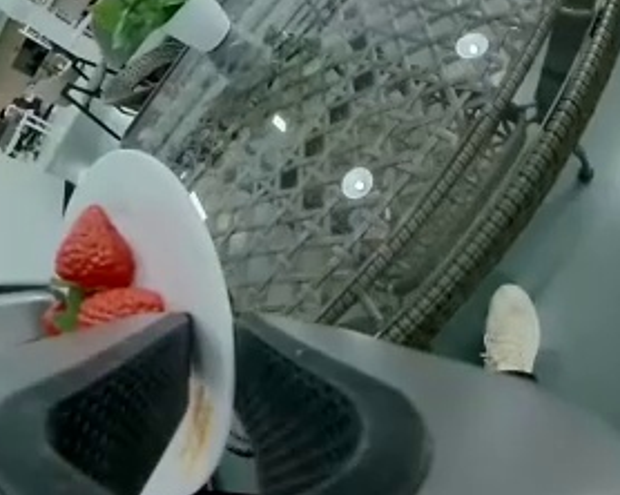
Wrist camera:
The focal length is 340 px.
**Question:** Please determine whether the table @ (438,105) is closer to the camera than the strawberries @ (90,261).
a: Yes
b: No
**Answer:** b

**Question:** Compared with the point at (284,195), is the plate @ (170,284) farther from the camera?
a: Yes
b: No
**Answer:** b

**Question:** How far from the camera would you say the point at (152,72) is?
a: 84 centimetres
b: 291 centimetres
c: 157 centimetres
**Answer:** a

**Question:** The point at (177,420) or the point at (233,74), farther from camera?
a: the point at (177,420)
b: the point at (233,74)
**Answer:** b

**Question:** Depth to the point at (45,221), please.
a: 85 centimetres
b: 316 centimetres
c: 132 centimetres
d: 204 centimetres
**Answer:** d

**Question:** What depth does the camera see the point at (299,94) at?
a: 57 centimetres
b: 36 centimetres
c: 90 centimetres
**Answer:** b

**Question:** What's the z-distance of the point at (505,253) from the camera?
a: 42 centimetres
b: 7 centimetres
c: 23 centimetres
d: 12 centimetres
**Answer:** c

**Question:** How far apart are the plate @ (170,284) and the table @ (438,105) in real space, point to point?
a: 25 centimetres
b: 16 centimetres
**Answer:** a

